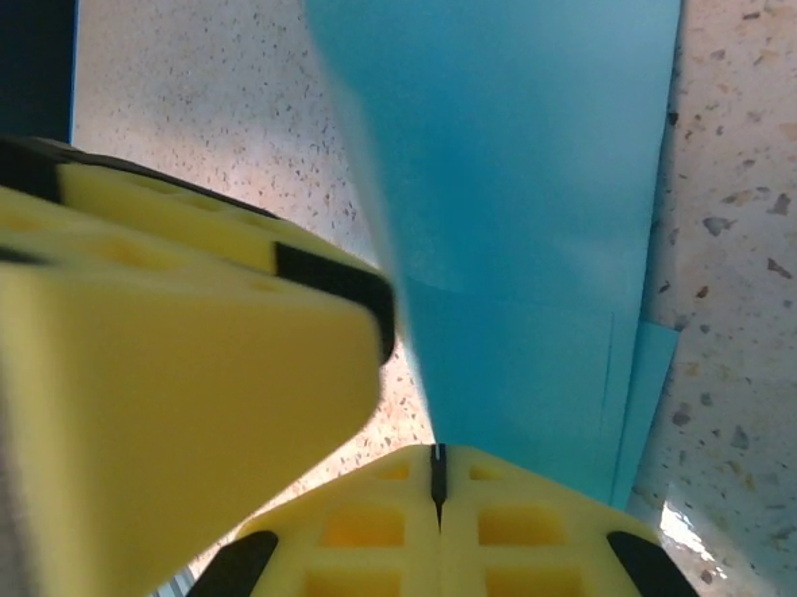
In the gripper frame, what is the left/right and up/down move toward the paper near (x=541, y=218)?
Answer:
Right by 2.2 centimeters and up by 3.2 centimeters.
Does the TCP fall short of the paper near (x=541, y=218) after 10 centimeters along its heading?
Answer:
No.
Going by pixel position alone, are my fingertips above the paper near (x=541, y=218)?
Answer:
No.
